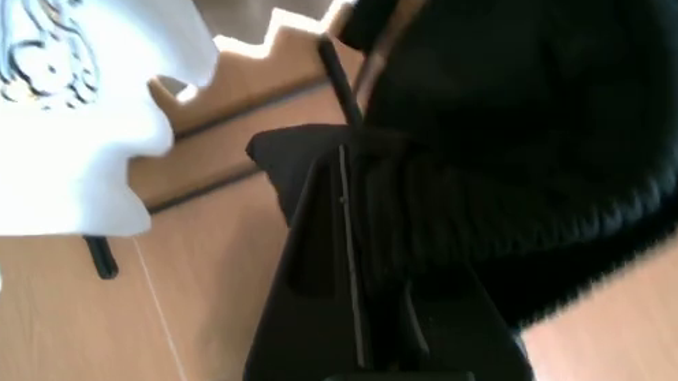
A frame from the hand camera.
Input: Taking depth into account, what's the distance between point (231,14) and point (207,178), in mm?
Output: 427 mm
Input: Find the depth of point (137,2). Give it in mm.
Output: 575 mm
Input: Report the point-to-point distance between point (122,232) and point (324,44). Give it in mm.
Output: 756 mm
Input: How far is point (122,232) from where the picture was taken, in mm?
Output: 781 mm
Input: I need to know if point (231,14) is closer than 600 mm to the camera. True or false?
Output: false
Input: From where this photo was taken, how far away is point (215,340), in mm?
Output: 1160 mm
